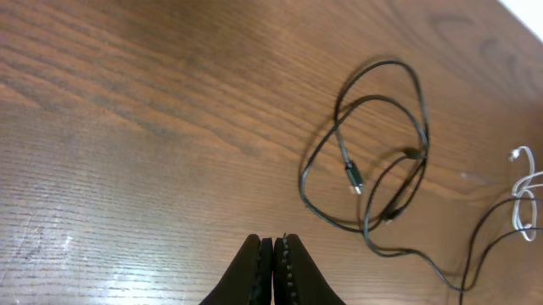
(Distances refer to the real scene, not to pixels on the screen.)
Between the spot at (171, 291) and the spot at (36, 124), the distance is 180 millimeters.
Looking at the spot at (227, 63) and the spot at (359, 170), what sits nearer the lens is the spot at (227, 63).
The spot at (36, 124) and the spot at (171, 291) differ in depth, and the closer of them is the spot at (36, 124).
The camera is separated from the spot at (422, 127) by 403 millimeters.
